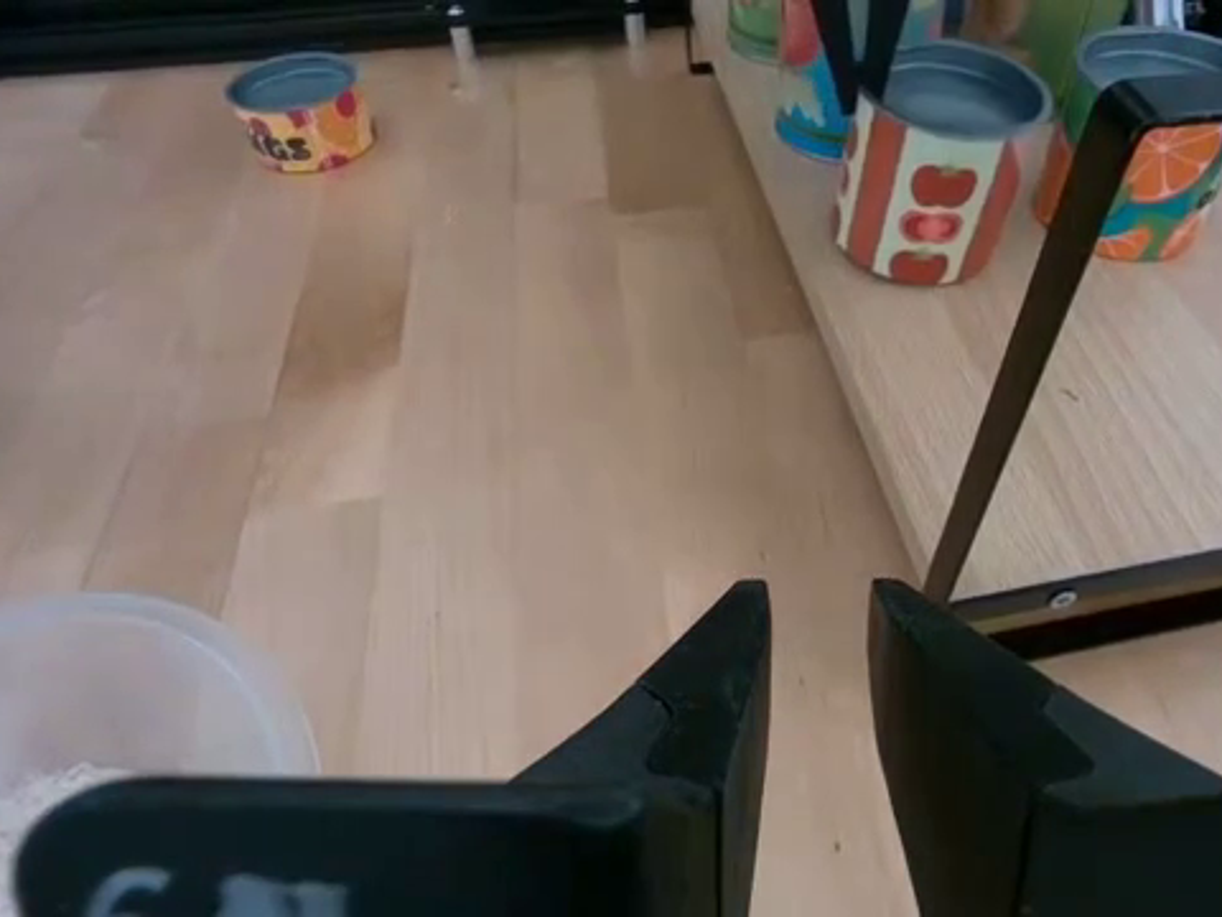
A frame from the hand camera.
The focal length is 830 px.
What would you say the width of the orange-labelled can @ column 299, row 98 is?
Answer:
~0.056 meters
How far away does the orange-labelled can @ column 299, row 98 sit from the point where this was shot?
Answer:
~0.408 meters
